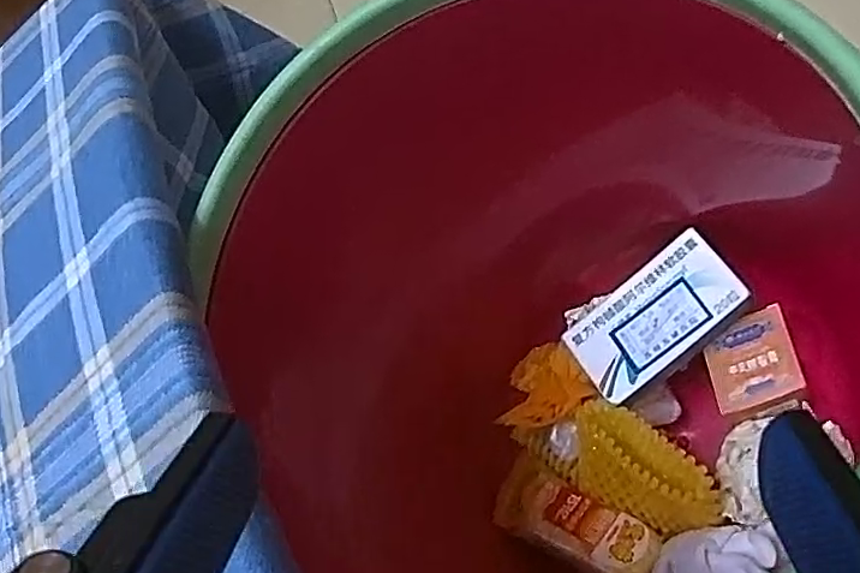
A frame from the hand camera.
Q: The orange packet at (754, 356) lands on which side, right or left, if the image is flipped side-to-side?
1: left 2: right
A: 1
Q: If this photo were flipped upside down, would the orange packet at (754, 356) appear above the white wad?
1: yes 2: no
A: 2
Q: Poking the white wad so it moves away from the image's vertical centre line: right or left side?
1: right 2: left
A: 2
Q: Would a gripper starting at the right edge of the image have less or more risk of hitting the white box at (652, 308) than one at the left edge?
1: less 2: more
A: 2
